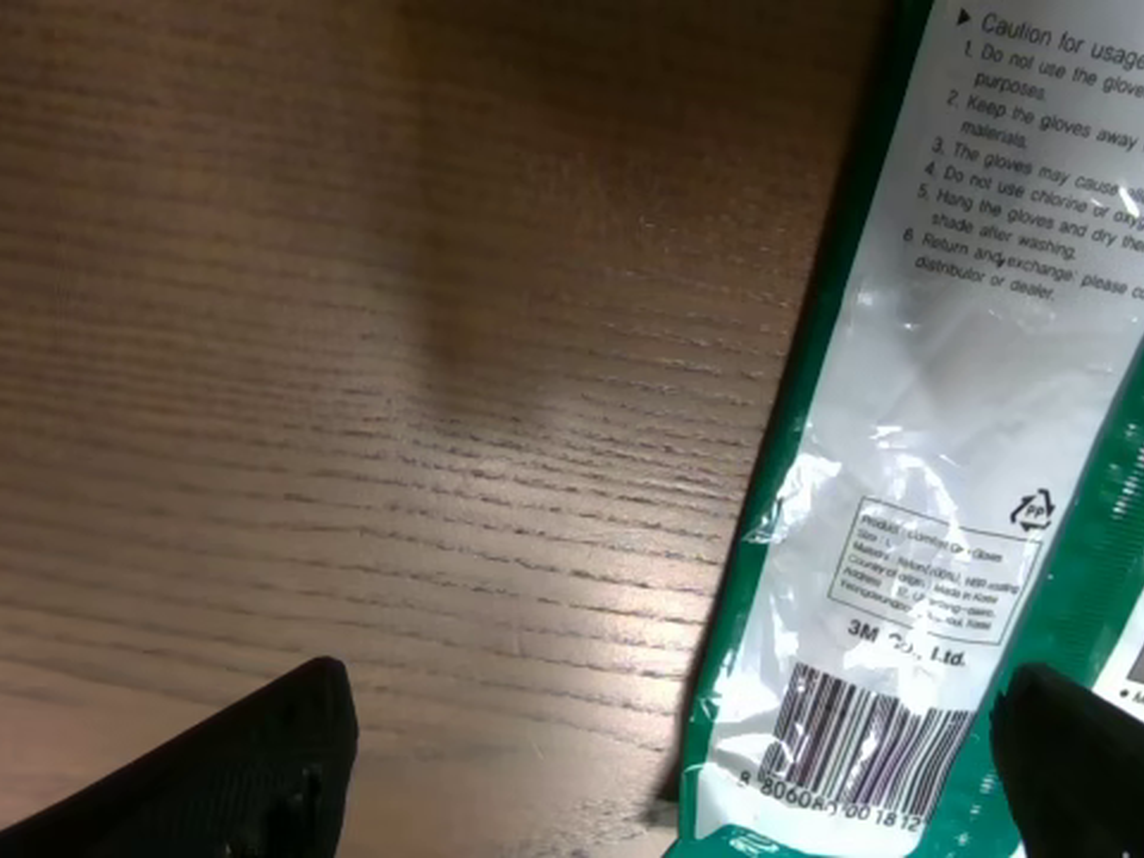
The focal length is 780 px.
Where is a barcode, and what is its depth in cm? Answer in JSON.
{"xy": [863, 751], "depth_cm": 15.2}
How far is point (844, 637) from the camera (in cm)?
14.6
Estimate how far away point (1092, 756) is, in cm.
7.3
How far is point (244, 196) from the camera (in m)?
0.13
